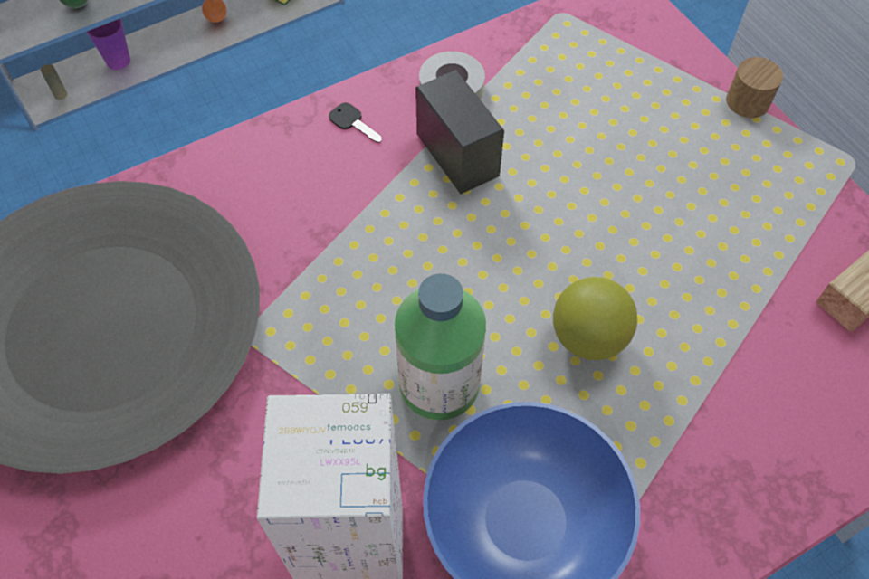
Question: Distance of the cylinder at pixel x=754, y=87 from the lens? (Unit: mm) A rough figure will do. Return JSON.
Answer: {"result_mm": 824}

Question: Compute the depth of the block at pixel x=459, y=131 in camera coordinates. (Unit: mm) A rough figure will do. Return JSON.
Answer: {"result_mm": 759}

Question: Is it the case that the bottle at pixel x=440, y=348 lies farther from the camera than the key at pixel x=351, y=119? Return JSON.
Answer: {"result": false}

Question: Which one's nearer, the point at x=34, y=215 or the point at x=608, y=491? Return JSON.
Answer: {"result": "point at x=608, y=491"}

